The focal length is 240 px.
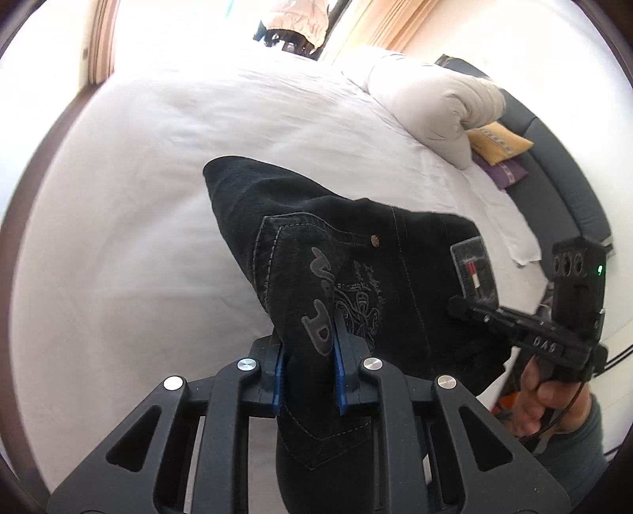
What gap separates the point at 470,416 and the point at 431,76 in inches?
48.31

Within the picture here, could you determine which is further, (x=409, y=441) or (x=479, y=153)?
(x=479, y=153)

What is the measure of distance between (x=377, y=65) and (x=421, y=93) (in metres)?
0.397

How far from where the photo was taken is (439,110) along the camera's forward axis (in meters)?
0.789

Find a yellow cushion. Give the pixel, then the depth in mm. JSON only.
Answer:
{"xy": [498, 144], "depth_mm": 1064}

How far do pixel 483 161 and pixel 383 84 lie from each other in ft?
2.534

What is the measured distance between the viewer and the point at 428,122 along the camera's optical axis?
854 millimetres

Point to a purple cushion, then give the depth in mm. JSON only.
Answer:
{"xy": [506, 171], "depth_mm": 1085}

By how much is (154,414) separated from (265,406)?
3.9 centimetres

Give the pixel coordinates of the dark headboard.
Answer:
(561,166)

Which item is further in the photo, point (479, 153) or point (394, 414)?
point (479, 153)

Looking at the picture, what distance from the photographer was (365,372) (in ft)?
0.259

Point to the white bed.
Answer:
(158, 157)

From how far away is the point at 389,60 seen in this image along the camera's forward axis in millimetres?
958

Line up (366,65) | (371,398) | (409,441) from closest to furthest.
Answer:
(409,441), (371,398), (366,65)

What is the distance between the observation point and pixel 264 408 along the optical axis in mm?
73

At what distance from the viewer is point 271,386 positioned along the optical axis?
8.0 cm

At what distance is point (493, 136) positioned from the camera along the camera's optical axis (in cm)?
108.3

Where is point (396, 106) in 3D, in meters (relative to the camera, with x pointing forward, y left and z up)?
(0.934, -0.407, 0.696)

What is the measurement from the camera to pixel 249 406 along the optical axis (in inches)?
2.85

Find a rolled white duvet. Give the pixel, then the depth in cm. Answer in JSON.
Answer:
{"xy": [435, 103], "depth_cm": 78.3}

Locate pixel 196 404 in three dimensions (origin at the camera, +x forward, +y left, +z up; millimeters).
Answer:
(65, 38, -51)
